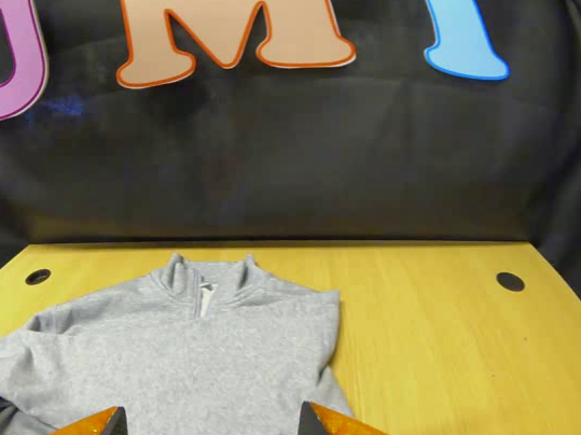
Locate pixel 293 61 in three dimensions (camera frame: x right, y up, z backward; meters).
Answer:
(0.019, 0.276, -0.494)

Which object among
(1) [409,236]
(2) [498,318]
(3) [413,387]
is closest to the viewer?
(3) [413,387]

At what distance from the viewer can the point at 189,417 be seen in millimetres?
262

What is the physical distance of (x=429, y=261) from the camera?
0.56 meters

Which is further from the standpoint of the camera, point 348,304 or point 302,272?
point 302,272

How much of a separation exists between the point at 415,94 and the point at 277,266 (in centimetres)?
40.6

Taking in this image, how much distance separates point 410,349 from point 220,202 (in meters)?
0.39

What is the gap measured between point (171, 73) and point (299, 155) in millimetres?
248

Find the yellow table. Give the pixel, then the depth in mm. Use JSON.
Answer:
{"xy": [490, 356], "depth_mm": 355}

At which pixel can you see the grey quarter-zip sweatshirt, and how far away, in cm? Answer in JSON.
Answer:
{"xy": [199, 378], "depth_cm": 31.0}

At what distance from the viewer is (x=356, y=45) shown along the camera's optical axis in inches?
19.40

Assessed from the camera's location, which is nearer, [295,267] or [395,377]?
[395,377]

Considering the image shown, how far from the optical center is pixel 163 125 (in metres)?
0.52

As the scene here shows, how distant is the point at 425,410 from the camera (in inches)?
11.45

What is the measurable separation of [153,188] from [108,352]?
0.33m

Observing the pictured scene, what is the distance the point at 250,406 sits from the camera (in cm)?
28.1

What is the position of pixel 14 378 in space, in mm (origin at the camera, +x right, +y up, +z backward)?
(-312, -205, -263)

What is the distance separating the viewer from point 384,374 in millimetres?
342

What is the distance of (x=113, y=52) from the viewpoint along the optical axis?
44.5 cm
